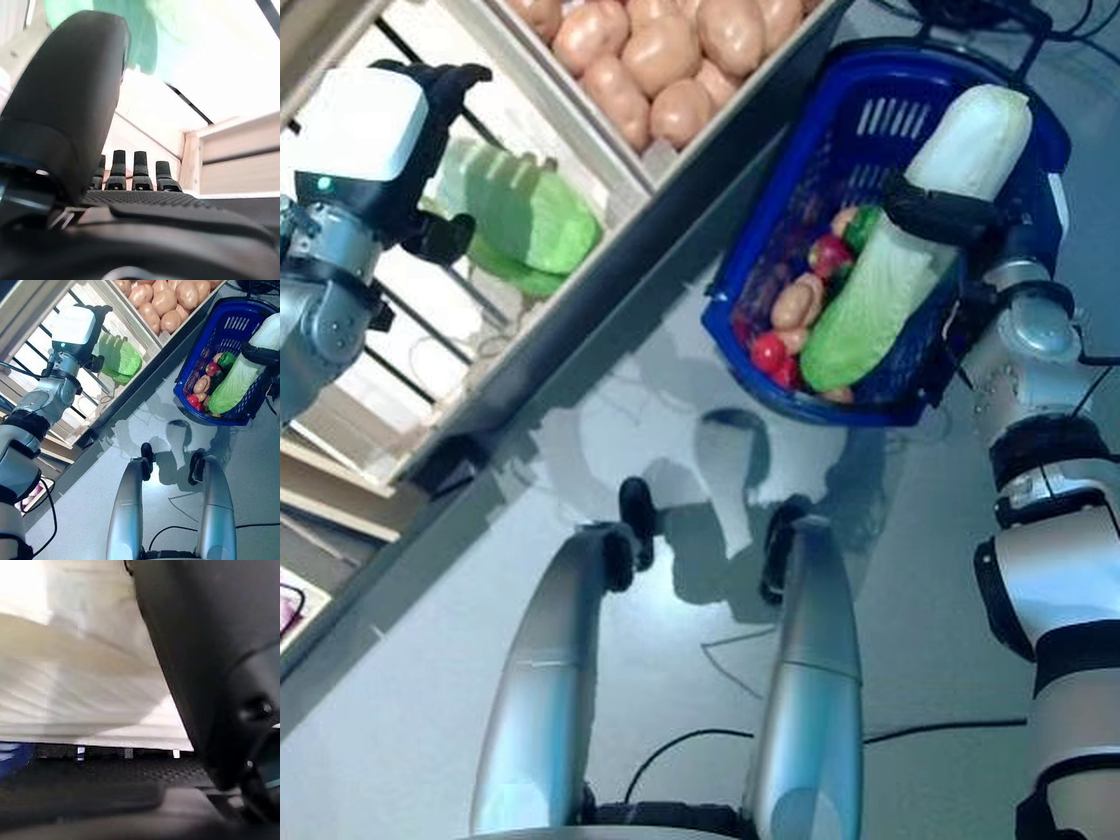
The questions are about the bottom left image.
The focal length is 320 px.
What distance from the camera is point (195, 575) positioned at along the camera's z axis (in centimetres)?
6.3

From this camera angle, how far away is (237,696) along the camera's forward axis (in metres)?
0.056

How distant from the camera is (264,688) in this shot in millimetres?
55

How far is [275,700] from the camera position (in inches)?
2.14

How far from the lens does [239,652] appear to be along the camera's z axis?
57 mm

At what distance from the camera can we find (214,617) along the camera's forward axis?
0.197 ft

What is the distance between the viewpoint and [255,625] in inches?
2.27

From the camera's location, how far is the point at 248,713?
0.056 meters
